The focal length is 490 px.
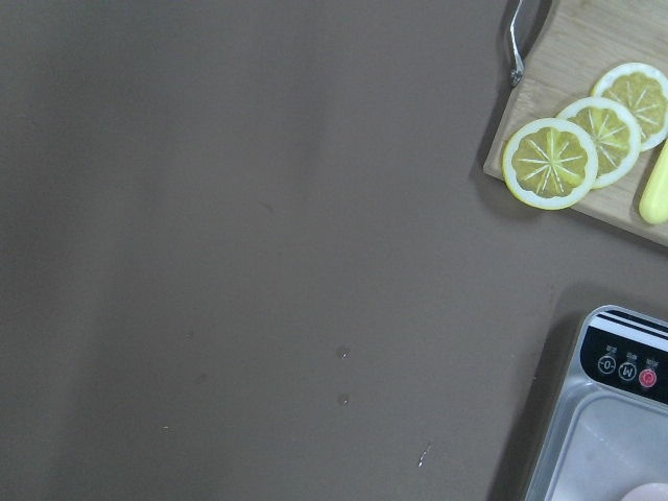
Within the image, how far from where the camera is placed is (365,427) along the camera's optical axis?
0.332 m

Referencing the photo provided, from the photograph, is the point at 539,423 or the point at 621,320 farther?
the point at 539,423

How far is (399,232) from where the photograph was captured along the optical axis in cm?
33.2

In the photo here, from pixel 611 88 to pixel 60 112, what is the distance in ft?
1.191

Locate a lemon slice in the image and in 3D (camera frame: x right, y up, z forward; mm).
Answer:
(550,165), at (138, 56, 311)

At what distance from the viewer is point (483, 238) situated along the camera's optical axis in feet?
1.094

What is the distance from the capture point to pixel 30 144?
323 millimetres

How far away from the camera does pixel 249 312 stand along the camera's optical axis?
328mm

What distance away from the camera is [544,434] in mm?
317

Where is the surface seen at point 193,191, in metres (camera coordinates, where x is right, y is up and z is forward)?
(-0.095, 0.042, 0.327)

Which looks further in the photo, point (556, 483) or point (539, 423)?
point (539, 423)

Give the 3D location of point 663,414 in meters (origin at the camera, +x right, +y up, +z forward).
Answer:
(0.205, -0.101, 0.300)

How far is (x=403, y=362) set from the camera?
0.332m

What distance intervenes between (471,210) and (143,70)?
0.241m

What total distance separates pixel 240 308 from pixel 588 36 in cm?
29.3

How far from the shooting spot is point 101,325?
325 millimetres

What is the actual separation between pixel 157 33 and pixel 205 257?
153 millimetres
